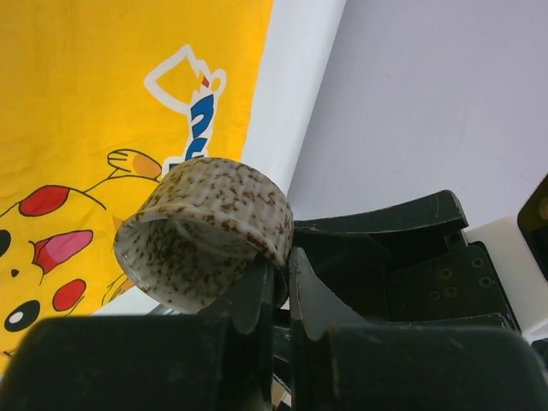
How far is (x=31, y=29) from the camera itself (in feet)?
0.657

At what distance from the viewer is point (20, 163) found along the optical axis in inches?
9.00

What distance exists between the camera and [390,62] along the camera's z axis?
0.658 m

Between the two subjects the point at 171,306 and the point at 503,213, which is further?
the point at 503,213

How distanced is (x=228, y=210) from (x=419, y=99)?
0.657 meters

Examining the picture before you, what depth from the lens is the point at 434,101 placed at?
2.130ft

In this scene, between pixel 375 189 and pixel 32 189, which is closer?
pixel 32 189

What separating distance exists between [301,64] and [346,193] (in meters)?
0.347

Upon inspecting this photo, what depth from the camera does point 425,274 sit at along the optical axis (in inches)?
6.68

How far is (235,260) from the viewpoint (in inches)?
6.74

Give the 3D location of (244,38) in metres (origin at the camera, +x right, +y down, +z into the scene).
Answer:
(-0.040, -0.197, 0.390)

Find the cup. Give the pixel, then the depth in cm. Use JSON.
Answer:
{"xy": [205, 232], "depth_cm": 16.6}

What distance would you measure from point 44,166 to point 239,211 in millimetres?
207

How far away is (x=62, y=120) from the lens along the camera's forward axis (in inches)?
9.50

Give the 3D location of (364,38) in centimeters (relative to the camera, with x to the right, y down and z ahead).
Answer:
(17.1, -33.5, 66.3)

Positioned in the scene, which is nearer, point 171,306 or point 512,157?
point 171,306

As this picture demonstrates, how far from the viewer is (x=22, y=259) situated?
26.3cm

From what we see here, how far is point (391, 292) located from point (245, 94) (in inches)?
13.76
